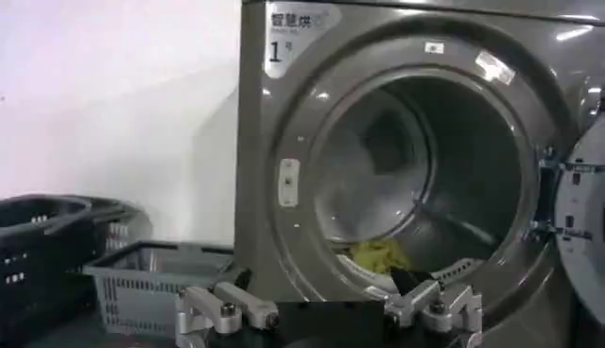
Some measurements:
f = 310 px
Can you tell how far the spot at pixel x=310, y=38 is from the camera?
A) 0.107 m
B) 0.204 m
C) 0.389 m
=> B)
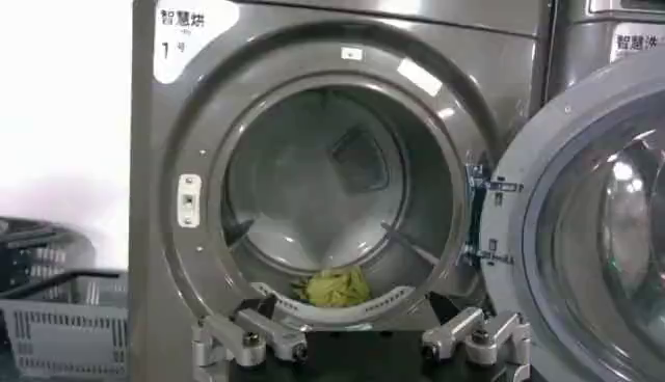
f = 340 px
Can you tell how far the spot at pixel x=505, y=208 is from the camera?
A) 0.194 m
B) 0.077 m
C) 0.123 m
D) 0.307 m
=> A)
